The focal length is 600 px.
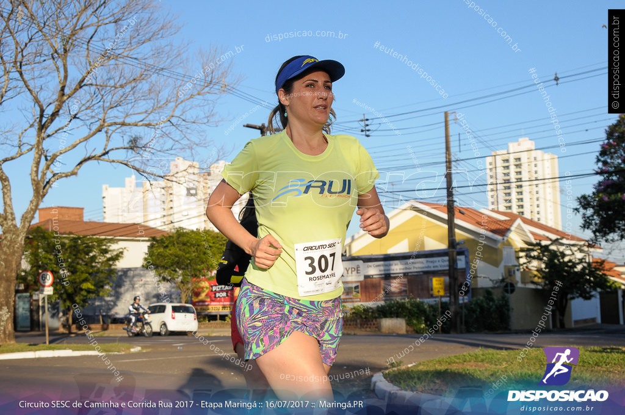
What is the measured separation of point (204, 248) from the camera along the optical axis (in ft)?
99.4

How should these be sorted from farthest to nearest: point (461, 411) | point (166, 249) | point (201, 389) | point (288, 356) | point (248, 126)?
point (166, 249)
point (248, 126)
point (201, 389)
point (461, 411)
point (288, 356)

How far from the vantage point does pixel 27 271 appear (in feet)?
107

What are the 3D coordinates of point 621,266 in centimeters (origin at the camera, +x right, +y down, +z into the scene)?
(2989, 571, 5791)

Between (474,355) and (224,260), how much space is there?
720 cm

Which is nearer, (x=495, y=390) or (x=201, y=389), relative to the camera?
(x=495, y=390)

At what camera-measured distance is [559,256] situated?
32.9m

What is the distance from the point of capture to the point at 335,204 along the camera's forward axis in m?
2.84

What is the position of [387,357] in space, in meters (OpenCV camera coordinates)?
(1.55, 3.11, 12.40)

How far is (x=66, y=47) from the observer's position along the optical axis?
1616 centimetres

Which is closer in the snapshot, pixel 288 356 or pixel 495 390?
pixel 288 356

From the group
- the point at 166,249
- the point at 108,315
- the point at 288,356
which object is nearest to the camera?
the point at 288,356

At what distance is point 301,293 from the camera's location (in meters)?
2.73

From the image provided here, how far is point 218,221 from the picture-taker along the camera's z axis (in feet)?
9.29

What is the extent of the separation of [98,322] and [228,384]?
31.9 m

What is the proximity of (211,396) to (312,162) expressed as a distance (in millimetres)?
4545

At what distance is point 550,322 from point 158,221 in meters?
27.2

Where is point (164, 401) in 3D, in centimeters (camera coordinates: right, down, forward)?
(-161, 210, 648)

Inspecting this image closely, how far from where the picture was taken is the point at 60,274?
3083cm

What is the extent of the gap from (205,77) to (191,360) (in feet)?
23.8

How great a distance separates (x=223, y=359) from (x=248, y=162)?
1026 centimetres

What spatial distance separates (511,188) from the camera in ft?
72.3

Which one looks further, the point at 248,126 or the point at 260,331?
the point at 248,126
